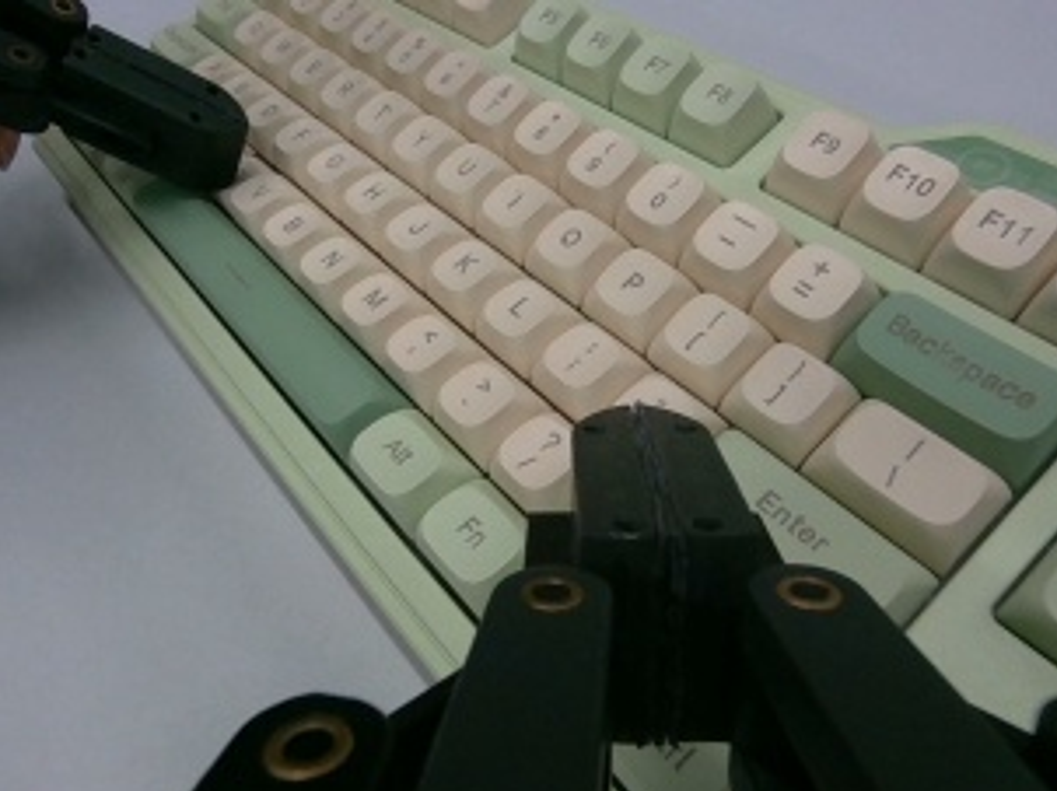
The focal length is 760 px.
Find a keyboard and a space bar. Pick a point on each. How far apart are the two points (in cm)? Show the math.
Keyboard: at (547, 225), depth ≈ 16.4 cm
Space bar: at (327, 376), depth ≈ 15.9 cm
Offset across the image ≈ 5.6 cm
Depth offset = 16.4 − 15.9 = 0.5 cm
Distance = √(offset across the image² + depth offset²) = √(5.6² + 0.5²) = 5.6 cm
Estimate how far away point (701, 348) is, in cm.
14.0
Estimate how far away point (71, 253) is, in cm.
24.8
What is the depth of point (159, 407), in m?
0.20
